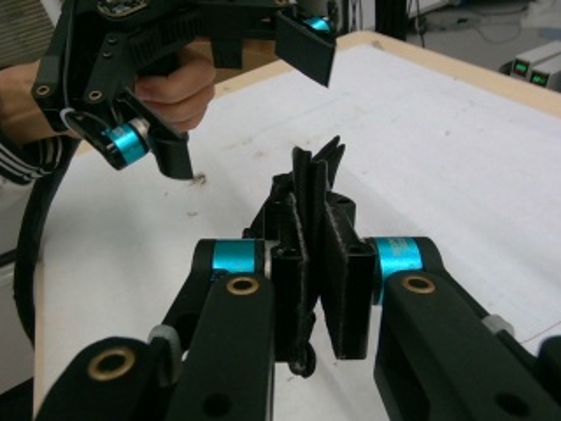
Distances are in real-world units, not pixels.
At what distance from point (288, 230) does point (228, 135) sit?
39.3cm

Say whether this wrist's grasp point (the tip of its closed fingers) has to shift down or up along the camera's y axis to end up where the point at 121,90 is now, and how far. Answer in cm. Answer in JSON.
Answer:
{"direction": "up", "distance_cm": 5.7}

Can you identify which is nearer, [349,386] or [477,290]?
[349,386]

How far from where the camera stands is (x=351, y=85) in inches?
20.25

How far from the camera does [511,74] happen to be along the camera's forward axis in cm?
156.7

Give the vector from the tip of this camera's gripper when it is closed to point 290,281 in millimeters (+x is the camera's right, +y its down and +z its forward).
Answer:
(-3, 9, -30)

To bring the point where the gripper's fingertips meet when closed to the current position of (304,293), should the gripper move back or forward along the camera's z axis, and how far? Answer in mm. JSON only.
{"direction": "back", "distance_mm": 27}

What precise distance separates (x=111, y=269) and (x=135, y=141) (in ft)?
0.74

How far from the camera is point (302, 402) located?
0.23 meters

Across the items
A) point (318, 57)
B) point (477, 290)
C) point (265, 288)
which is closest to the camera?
point (265, 288)

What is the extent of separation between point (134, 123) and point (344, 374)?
187 mm

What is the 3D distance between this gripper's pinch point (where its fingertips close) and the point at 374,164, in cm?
28.8

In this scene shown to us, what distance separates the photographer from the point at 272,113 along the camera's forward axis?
0.49 meters

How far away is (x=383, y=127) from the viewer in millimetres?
426

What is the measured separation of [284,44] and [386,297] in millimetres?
168

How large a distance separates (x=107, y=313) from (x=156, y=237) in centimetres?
8.3

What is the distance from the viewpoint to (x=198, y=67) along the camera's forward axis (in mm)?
224

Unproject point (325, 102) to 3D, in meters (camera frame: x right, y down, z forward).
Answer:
(0.057, -0.139, 0.492)

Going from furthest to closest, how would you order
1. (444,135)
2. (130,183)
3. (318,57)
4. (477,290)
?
(130,183), (444,135), (477,290), (318,57)

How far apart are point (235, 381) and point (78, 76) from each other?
163mm

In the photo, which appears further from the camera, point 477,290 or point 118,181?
point 118,181

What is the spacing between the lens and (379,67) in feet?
1.76

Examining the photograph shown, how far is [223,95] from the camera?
0.58 metres

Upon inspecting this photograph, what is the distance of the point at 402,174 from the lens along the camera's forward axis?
0.36m

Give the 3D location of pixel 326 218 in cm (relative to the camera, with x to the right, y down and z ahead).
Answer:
(1.1, 0.2, 9.6)

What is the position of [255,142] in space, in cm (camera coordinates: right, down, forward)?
(-3.0, -7.9, 44.7)

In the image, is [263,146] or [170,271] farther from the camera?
[263,146]
